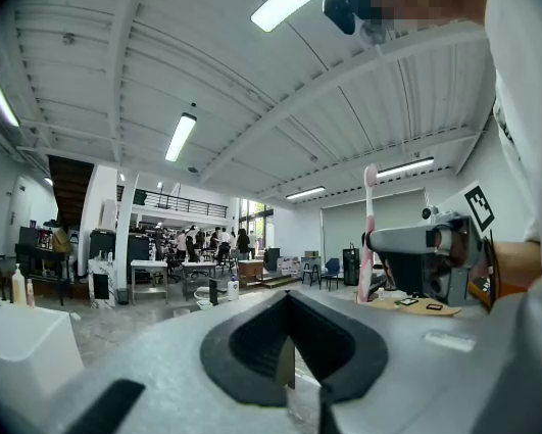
Determine whether point x=293, y=217 is located at a distance greater than 10 metres from the camera. Reply YES or NO.
NO
How far does the camera sit from point x=396, y=114? Tell me briefly.
Looks like 1.55 metres.
Give me the depth of point x=159, y=169. Answer in a sentence.
It's 2.98 metres away.
